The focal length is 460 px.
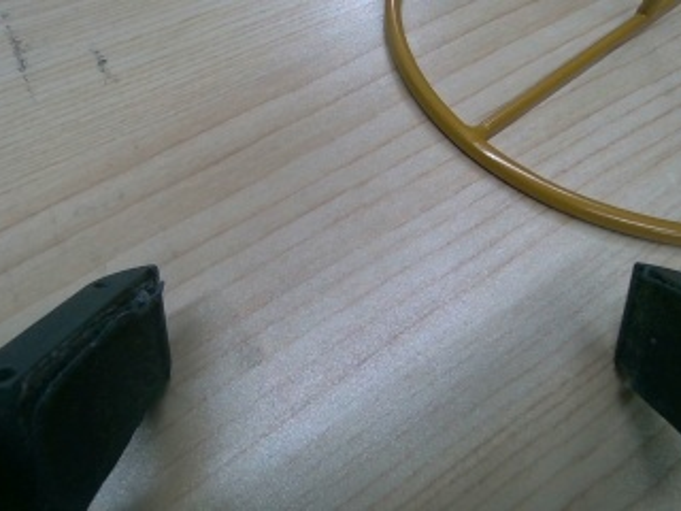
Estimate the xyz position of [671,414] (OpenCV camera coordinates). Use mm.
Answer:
(58, 28, 80)

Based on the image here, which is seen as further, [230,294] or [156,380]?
[230,294]

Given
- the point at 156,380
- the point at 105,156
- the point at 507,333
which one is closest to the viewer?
the point at 156,380

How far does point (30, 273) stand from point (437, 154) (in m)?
0.119

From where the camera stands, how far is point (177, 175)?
137mm

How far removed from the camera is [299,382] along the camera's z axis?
0.111m

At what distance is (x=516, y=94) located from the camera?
146 mm

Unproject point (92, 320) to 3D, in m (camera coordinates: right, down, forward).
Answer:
(-0.037, 0.010, 0.068)

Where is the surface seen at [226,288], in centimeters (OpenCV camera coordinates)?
(-3.0, 0.9, 12.1)

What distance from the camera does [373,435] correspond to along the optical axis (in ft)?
0.347

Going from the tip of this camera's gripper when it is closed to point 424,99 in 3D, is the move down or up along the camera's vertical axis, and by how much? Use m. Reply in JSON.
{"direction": "up", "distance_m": 0.056}

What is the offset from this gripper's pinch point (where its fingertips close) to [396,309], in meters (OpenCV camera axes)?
(0.004, 0.006, 0.005)

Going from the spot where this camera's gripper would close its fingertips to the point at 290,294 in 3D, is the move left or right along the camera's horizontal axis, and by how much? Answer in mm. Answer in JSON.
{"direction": "left", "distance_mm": 23}

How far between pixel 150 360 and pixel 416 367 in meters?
0.061

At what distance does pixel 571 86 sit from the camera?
0.147m

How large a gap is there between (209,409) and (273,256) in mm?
42

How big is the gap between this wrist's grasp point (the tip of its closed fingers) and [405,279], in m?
0.011

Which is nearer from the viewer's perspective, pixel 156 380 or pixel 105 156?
pixel 156 380

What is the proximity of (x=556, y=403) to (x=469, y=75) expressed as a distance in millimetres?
103

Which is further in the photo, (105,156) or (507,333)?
(105,156)

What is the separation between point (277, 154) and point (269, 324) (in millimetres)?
53

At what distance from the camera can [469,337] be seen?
0.115 m

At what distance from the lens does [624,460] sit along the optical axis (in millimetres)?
102

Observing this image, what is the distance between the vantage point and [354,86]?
0.150 meters

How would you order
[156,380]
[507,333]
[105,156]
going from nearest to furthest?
[156,380]
[507,333]
[105,156]

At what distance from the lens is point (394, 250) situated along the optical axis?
125 mm

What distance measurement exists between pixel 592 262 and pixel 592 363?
0.089 ft
